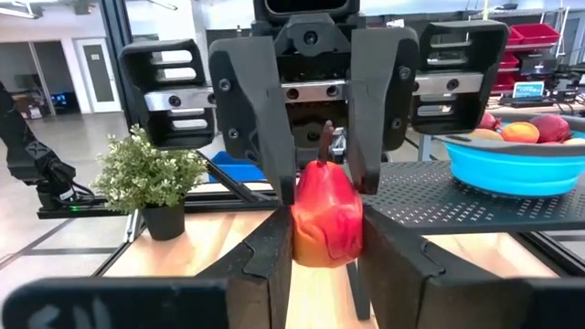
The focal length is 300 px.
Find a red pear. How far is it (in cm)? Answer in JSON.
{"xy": [326, 222], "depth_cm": 9.2}
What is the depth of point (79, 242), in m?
2.14
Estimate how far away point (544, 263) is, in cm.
45.7
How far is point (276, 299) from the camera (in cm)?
6.6
